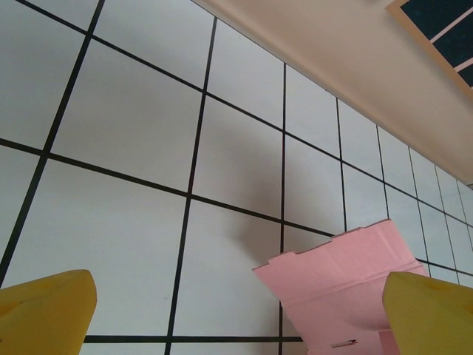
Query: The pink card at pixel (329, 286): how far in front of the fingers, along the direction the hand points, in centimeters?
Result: Estimated 7.4 cm.
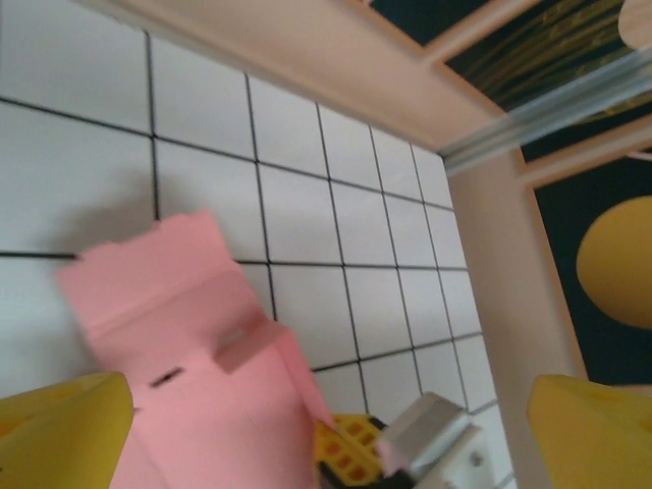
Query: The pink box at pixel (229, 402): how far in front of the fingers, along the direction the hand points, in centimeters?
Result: Estimated 12.4 cm.
